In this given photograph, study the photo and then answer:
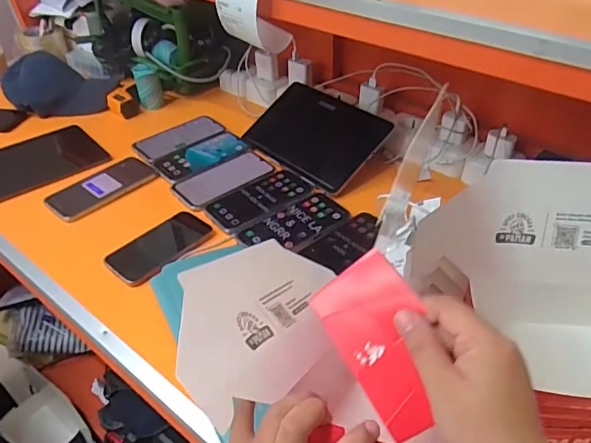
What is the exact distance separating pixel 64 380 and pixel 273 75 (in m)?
0.936

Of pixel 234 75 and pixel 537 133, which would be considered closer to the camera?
pixel 537 133

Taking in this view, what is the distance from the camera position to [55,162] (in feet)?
4.681

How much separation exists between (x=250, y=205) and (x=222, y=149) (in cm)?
17.6

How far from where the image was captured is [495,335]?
27.3 centimetres

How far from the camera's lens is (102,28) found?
43.60 inches

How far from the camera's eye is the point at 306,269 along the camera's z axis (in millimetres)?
508

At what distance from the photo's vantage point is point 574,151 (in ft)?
2.706

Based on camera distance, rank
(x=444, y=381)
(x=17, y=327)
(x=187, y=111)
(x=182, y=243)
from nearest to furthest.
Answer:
(x=444, y=381) < (x=182, y=243) < (x=187, y=111) < (x=17, y=327)

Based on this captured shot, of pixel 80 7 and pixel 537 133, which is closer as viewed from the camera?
pixel 537 133

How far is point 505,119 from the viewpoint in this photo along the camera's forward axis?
86.7 centimetres

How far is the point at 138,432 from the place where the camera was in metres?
0.998

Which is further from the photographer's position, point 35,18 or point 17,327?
point 17,327

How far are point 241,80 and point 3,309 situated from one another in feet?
3.194

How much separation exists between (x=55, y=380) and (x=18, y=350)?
0.146 metres

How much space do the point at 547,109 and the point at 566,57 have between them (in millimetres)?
415

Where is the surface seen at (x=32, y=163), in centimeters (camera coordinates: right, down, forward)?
(-76.8, -17.1, 138.6)

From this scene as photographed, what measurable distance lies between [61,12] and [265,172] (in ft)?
2.337

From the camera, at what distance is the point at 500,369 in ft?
0.869

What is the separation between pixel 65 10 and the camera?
110.6 cm

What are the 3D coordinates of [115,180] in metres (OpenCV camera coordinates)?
(-0.301, -0.069, 0.796)

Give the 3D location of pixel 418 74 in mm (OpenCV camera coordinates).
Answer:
(214, -257, 830)

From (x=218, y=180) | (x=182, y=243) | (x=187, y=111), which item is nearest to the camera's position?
(x=182, y=243)
